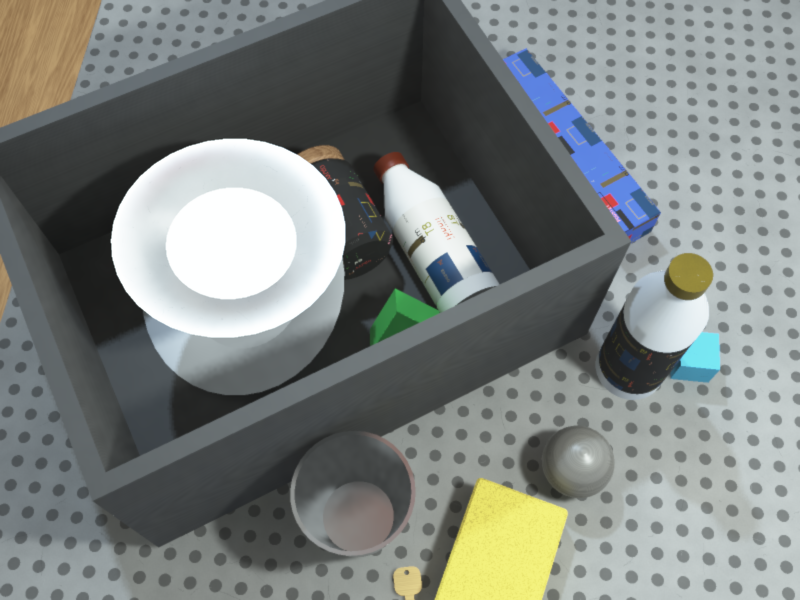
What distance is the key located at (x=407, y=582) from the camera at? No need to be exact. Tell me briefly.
Approximately 71cm.
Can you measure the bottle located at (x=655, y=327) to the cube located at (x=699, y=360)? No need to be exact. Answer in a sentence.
I get 12cm.
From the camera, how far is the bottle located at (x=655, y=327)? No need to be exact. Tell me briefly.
65cm from the camera.
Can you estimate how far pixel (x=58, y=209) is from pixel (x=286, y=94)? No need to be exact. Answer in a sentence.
I get 22cm.
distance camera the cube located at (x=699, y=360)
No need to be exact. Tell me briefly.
Maybe 75cm.
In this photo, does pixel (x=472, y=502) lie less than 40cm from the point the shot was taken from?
no
